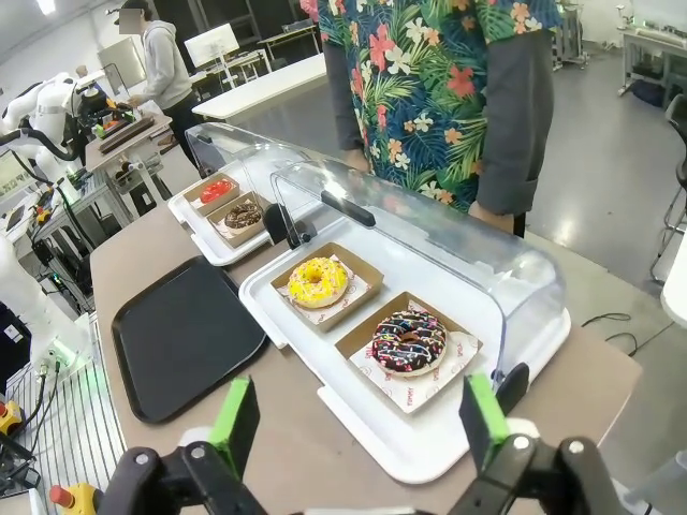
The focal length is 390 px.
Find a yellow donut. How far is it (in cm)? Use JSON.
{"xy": [318, 283], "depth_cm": 59.9}
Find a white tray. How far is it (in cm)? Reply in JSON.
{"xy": [415, 445], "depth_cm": 39.8}
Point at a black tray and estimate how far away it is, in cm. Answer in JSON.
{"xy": [187, 333], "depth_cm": 64.0}
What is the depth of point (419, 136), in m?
0.630
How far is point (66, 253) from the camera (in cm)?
214.0
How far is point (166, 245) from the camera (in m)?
0.875
